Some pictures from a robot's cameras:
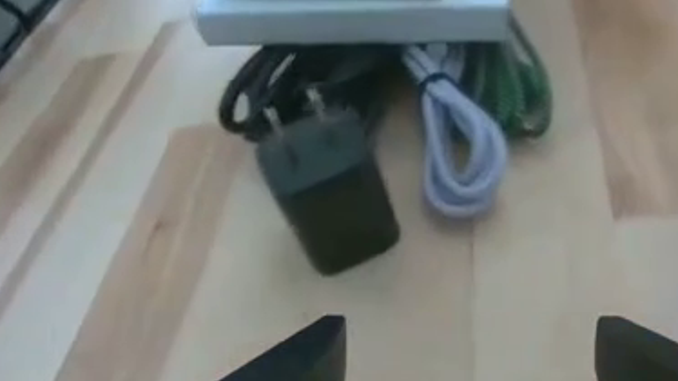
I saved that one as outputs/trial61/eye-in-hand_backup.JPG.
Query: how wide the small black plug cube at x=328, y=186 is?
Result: 2.9 cm
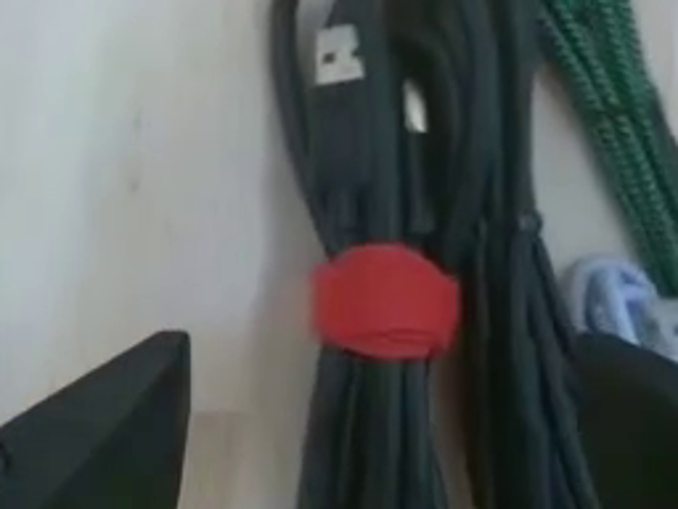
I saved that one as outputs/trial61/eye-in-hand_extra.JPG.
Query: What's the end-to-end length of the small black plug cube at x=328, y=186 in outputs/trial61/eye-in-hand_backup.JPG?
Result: 4.8 cm
